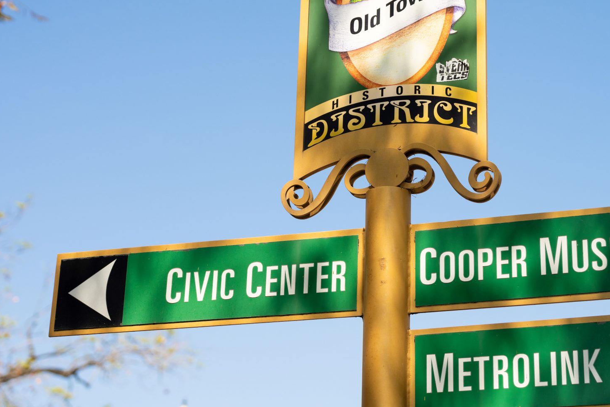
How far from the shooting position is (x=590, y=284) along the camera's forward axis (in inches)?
168

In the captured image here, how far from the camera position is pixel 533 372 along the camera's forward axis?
4206mm

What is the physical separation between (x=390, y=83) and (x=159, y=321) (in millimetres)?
1496

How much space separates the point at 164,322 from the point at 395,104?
1439 mm

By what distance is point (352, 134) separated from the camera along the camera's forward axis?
471 centimetres

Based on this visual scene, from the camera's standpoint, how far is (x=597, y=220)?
4.37m

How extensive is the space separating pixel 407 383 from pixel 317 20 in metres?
1.81

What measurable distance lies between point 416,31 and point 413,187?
29.0 inches

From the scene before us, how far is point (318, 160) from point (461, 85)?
73 cm

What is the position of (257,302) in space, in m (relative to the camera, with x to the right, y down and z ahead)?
(-0.21, 0.43, 4.70)

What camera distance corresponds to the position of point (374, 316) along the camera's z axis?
438 centimetres

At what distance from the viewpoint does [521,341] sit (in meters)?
4.28

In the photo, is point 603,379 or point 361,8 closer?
point 603,379

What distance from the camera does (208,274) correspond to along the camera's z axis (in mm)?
4835

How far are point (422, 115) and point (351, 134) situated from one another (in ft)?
1.09

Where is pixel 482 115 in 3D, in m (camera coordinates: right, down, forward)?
(0.78, -0.39, 4.61)

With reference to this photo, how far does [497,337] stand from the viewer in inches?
171

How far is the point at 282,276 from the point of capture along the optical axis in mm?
4668

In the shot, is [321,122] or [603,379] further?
[321,122]

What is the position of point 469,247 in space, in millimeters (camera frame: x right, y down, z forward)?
(692, 185, 4431)
